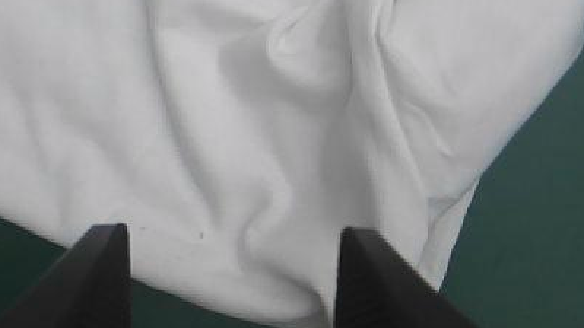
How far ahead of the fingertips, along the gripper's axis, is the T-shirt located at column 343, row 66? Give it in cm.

17.2 centimeters in the pointing direction.

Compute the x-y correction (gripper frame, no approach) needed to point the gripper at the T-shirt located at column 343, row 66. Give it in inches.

The gripper should go 1.8 inches to the right and 0.8 inches down.

